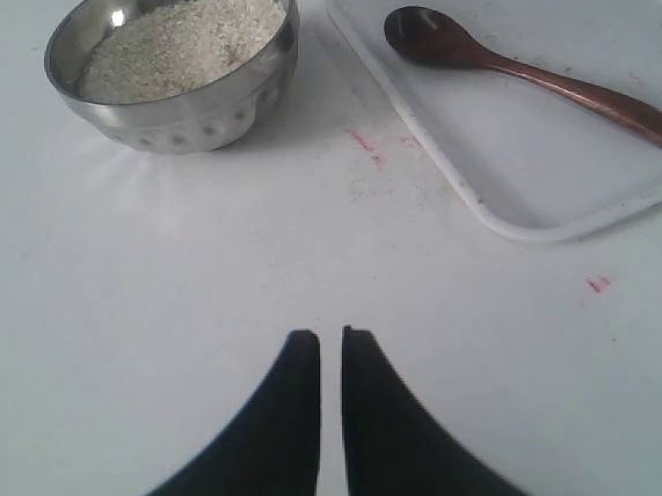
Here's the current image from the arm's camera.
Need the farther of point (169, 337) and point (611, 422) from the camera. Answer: Point (169, 337)
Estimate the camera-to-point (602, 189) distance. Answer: 373mm
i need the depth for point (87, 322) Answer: 360mm
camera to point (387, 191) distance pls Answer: 399mm
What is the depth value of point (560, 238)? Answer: 347mm
